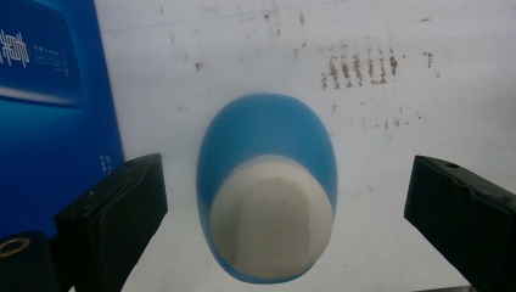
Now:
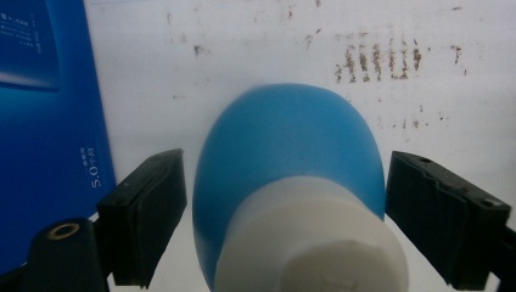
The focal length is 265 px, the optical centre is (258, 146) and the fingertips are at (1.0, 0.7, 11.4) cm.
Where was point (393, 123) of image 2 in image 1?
[376, 123]
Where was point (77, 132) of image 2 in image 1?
[96, 141]
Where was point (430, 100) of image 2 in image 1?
[408, 101]
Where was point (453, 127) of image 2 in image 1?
[431, 124]
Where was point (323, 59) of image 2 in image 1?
[309, 69]
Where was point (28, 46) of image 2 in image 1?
[58, 71]
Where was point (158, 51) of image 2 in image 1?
[164, 69]
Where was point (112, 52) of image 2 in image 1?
[125, 72]
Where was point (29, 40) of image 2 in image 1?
[59, 66]
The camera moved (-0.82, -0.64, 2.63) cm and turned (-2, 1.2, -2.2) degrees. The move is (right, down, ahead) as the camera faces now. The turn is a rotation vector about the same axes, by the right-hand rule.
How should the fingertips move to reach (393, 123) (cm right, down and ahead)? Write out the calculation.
Match in image 1: (376, 123)
Lens distortion: small
Corrected for the turn = (376, 123) rotated by (2, -1.2, 2.2) degrees = (371, 118)
Parallax in x = 371 - 393 = -22 px
Pixels from centre = 371 - 258 = 113 px
Depth = (focal length · move right - pixels from centre · move ahead) / parallax = (265 · (-0.82) - 113 · 2.63) / (-22) = (-217.3 - 297.19) / (-22) = -514.49 / (-22) = 23.4 cm
Right of the camera = (x - centre x) · depth / focal length = (393 - 258) · 23.4 / 265 = 11.9 cm
Down from the camera = (y - centre y) · depth / focal length = (123 - 146) · 23.4 / 265 = -2.0 cm
From the fingertips = (right, down, depth) - fingertips = (11.9, -2.0, 23.4) - (1.0, 0.7, 11.4) = (10.9, -2.7, 12.0) cm
Would closing now pinch that exact spot? no
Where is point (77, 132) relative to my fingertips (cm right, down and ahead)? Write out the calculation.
Match in image 1: (96, 141)
Lens distortion: small, but the parallax is too slight for a reliable depth
Depth ≈ 18.5 cm
Right of the camera ≈ -12.8 cm
Down from the camera ≈ -1.0 cm
From the fingertips = (right, down, depth) - fingertips = (-12.8, -1.0, 18.5) - (1.0, 0.7, 11.4) = (-13.8, -1.7, 7.1) cm
Would closing now pinch that exact spot? no
